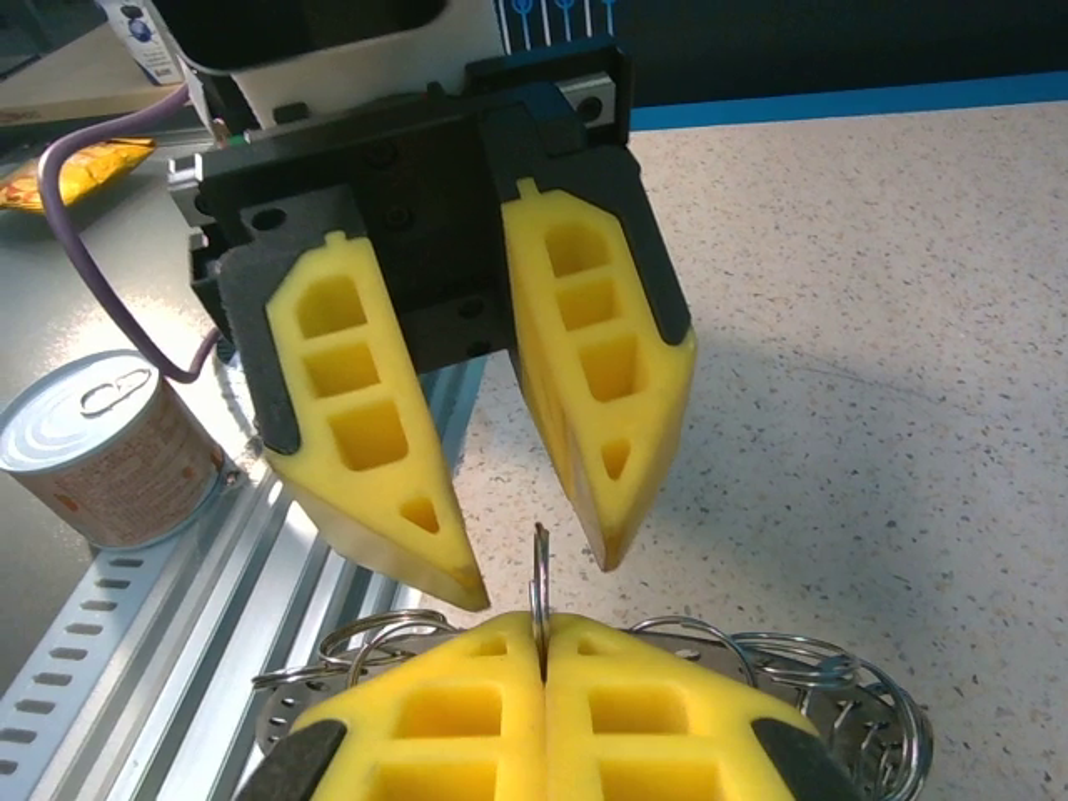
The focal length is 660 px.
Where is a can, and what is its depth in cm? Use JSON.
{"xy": [102, 438], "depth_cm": 27.0}
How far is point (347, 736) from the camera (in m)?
0.061
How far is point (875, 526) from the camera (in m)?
0.266
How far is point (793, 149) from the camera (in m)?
0.489
